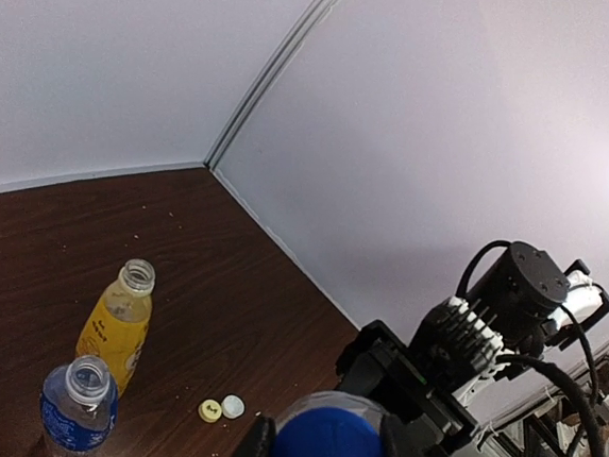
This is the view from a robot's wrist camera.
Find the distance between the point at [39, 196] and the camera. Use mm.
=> 494 mm.
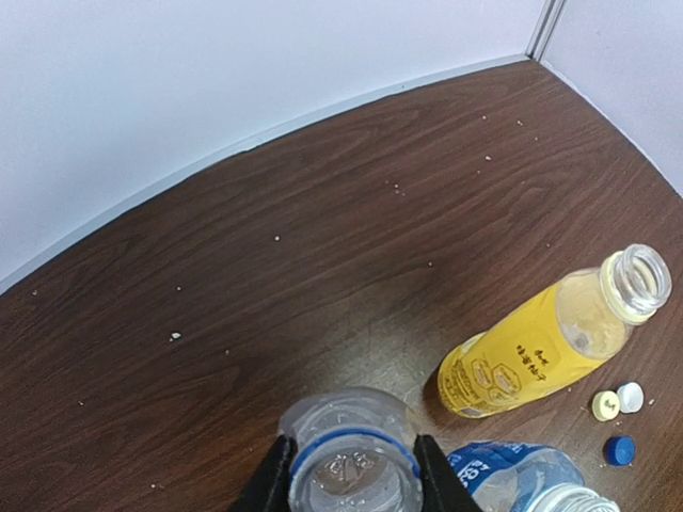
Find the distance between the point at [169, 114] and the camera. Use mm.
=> 333 mm.
